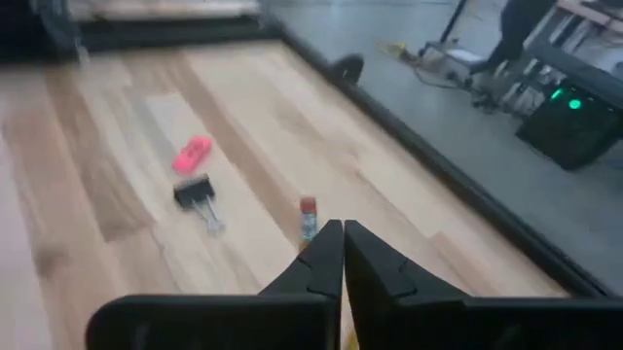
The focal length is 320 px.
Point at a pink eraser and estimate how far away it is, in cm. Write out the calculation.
Location: (192, 154)
Edges: (183, 147), (201, 163)
Size in pixels = √((201 − 183)² + (163 − 147)²) = 24 px
Physical size ≈ 2.6 cm
Depth = focal length × physical size / size in pixels = 320 × 2.6 / 24 = 34.7 cm
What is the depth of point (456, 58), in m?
2.997
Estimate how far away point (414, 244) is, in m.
0.327
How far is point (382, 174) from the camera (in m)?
0.391
